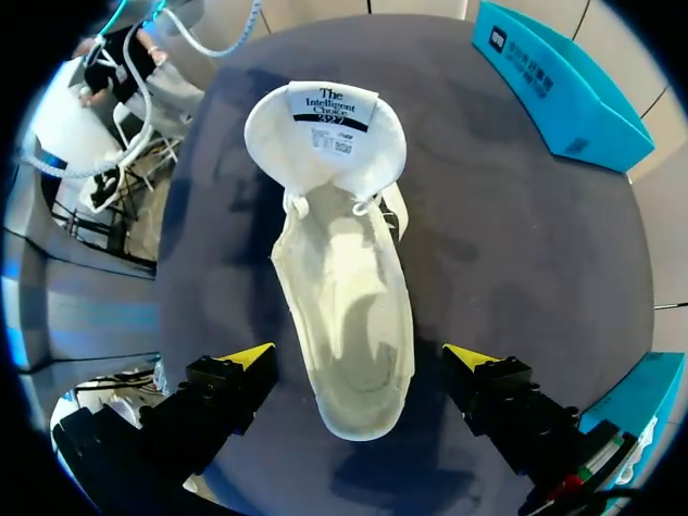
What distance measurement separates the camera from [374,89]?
11.05 inches

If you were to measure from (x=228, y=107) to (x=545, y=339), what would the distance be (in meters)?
0.620

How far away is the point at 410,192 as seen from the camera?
0.780ft

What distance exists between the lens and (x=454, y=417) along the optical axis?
0.595ft

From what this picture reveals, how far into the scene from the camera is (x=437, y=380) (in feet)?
0.639

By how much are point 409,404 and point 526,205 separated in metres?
0.271

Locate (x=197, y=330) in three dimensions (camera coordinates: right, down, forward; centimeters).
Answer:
(-19.8, 9.4, 24.9)

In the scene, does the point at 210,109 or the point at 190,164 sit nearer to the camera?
the point at 190,164

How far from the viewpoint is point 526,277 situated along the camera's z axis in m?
0.197

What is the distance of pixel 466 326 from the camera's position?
20.1cm

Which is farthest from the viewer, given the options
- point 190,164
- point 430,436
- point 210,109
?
point 210,109

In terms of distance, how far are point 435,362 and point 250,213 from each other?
10.64 inches

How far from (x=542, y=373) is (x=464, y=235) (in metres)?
0.201

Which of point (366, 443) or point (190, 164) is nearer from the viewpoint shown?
point (366, 443)

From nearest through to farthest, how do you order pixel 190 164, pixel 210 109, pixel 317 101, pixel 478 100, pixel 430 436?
pixel 317 101 < pixel 430 436 < pixel 478 100 < pixel 190 164 < pixel 210 109

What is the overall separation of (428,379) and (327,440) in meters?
0.135

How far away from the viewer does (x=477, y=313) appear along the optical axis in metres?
0.201

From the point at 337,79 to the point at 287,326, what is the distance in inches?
14.94

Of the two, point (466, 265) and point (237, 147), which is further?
point (237, 147)

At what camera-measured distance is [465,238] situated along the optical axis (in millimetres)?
218

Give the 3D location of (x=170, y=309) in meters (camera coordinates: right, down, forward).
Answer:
(-0.262, 0.073, 0.264)

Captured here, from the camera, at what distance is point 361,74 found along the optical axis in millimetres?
294

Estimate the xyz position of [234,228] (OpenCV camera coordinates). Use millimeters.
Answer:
(-139, -38, 265)
